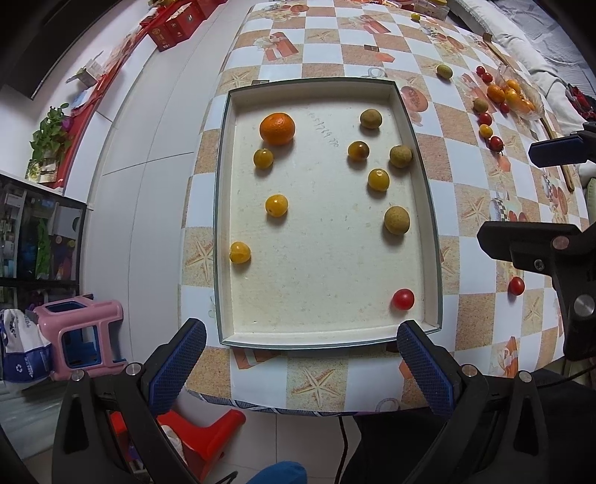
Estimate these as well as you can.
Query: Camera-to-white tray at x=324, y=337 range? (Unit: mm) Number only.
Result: 208
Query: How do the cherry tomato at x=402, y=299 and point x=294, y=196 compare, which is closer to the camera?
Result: cherry tomato at x=402, y=299
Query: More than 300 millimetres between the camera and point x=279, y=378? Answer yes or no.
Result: no
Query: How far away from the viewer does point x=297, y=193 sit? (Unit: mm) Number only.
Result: 231
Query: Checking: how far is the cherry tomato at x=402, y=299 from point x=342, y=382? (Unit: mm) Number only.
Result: 106
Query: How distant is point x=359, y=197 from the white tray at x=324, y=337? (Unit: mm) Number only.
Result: 143
